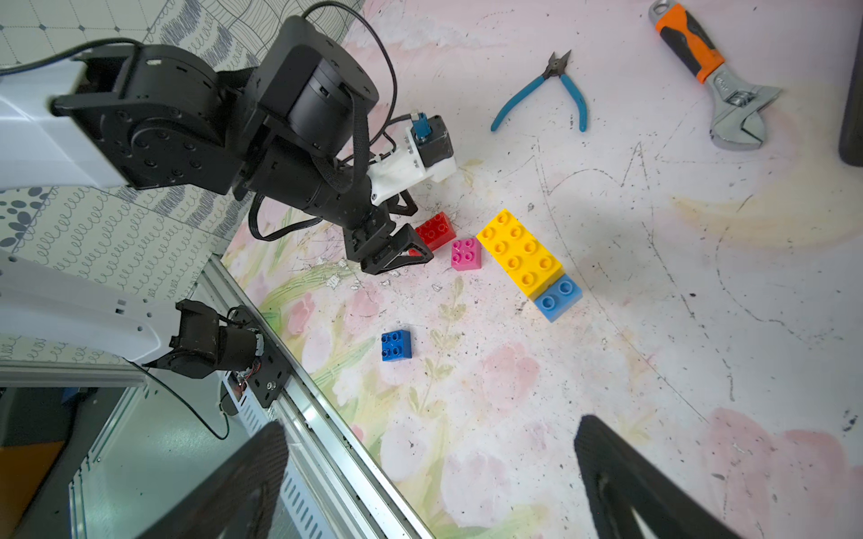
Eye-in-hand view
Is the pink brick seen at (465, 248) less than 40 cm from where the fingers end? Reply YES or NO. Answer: YES
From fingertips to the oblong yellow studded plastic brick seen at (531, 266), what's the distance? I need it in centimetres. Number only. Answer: 15.4
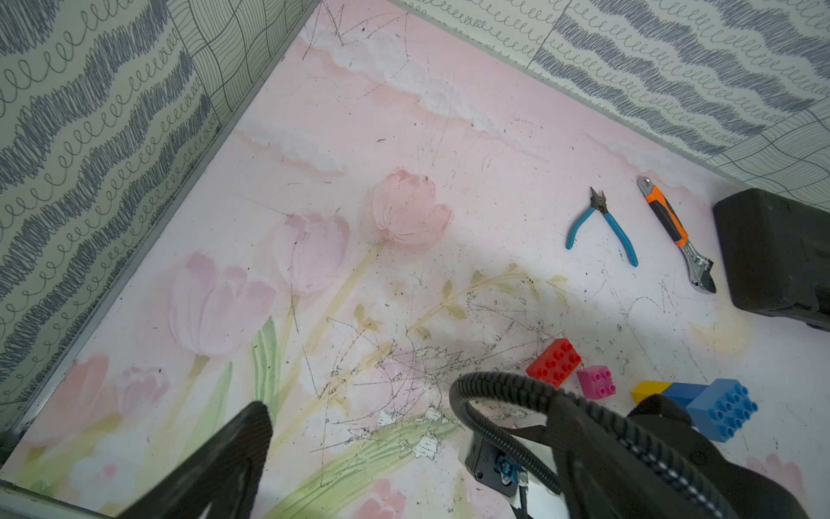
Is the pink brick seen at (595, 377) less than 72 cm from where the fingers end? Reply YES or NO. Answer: YES
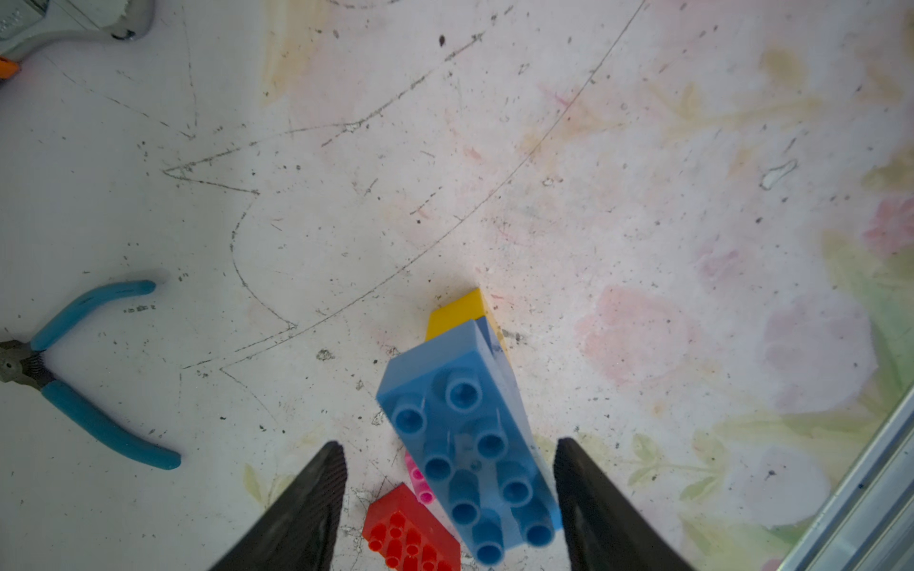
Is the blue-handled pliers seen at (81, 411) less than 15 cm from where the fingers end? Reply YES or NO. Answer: NO
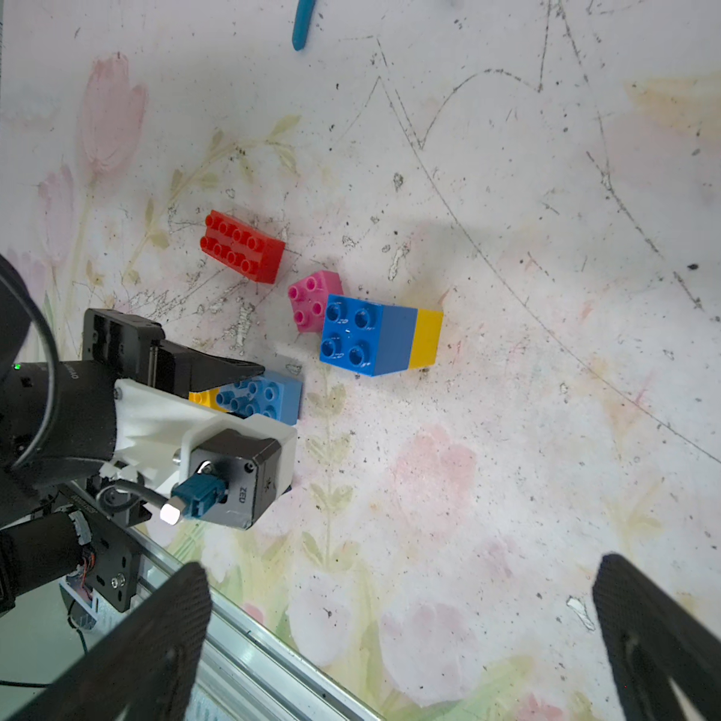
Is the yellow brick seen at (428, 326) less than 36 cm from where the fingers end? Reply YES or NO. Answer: YES
